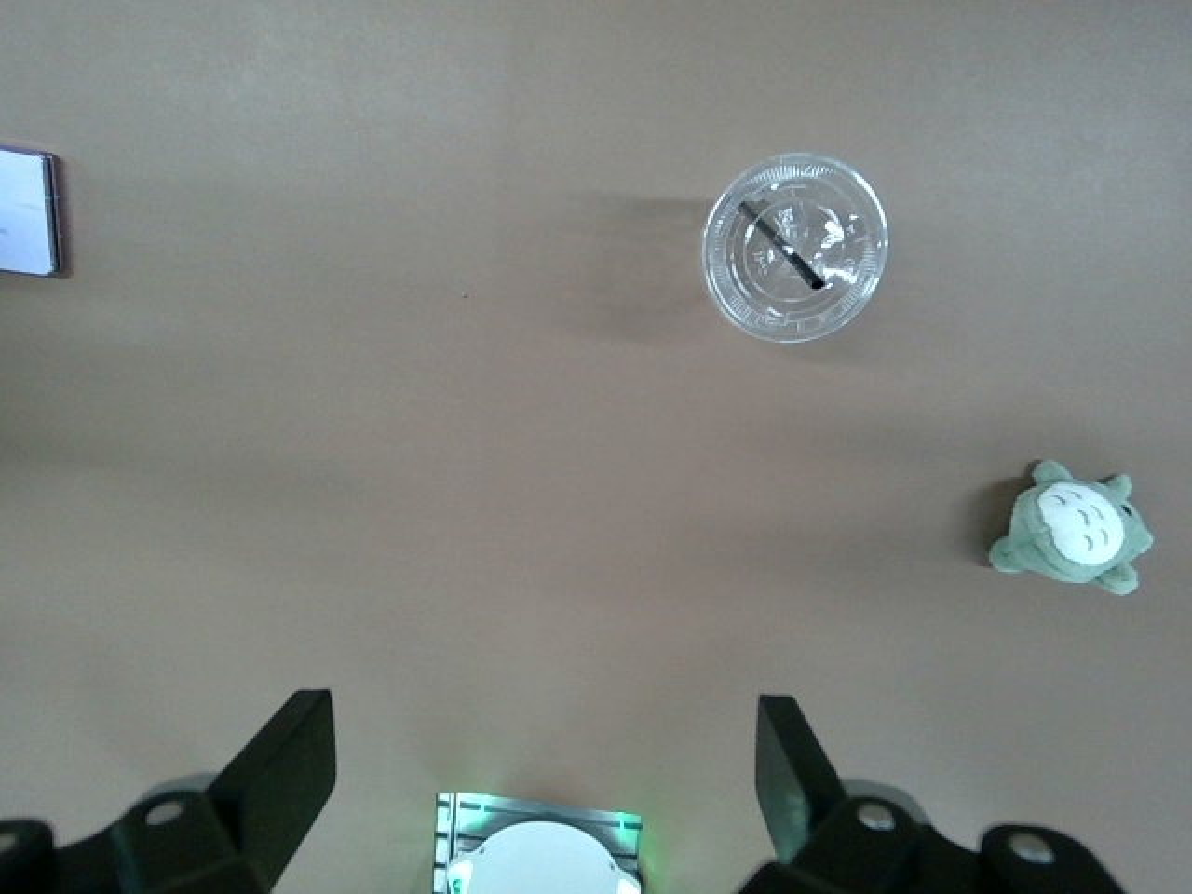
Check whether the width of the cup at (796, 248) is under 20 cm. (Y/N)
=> Y.
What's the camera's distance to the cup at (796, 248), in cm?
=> 38.7 cm.
